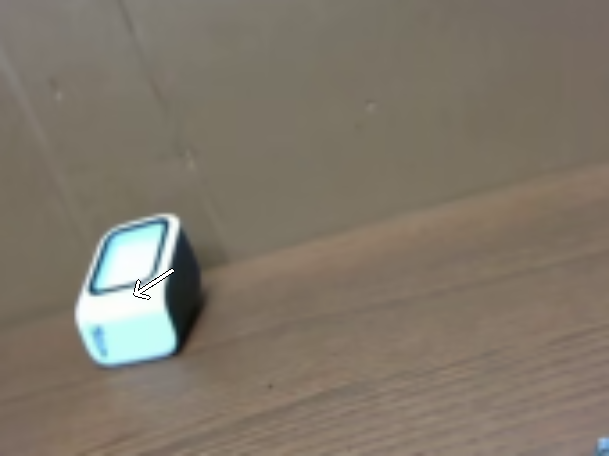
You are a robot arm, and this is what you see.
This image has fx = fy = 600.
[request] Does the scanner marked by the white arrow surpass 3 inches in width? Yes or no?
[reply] Yes.
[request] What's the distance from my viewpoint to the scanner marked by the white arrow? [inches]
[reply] 20.4 inches.
